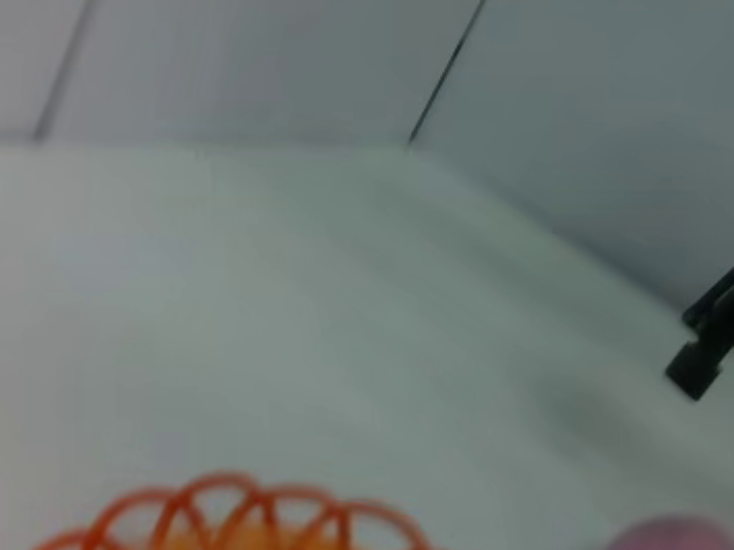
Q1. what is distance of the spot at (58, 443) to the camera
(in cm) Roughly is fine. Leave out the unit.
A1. 42

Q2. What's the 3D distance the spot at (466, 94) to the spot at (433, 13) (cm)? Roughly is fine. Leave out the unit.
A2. 9

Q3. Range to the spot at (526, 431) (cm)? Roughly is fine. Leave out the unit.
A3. 57

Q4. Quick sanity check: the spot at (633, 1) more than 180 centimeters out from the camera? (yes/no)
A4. no

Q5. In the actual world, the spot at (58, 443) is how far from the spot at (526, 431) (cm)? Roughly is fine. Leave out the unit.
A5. 24

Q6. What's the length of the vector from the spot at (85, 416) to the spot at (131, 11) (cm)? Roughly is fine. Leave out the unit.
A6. 26

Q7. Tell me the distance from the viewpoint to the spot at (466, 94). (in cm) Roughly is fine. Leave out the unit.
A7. 94

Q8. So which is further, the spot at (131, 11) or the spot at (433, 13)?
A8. spot at (433, 13)

